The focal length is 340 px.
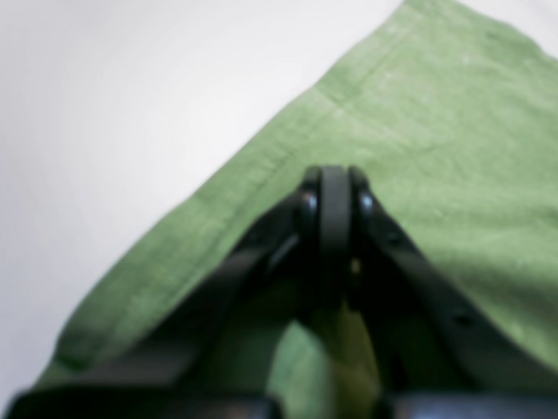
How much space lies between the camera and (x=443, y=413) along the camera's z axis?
0.116ft

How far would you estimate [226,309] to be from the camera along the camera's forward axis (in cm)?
6.6

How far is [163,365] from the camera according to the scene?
2.13 inches

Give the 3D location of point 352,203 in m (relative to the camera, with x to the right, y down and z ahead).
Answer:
(0.023, -0.002, 0.102)

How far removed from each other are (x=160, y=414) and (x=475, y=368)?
44mm

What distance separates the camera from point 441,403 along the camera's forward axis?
1.41 inches

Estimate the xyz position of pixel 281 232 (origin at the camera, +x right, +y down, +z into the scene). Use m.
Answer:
(0.001, 0.006, 0.091)

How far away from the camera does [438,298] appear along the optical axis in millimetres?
63

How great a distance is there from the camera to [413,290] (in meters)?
0.066

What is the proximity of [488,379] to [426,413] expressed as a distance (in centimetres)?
1.8

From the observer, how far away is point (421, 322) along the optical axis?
0.206 ft

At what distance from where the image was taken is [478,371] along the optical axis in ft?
0.156

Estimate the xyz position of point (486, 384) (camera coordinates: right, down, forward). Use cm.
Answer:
(3.0, 2.5, 4.5)

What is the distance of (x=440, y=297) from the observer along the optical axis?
6.3 cm
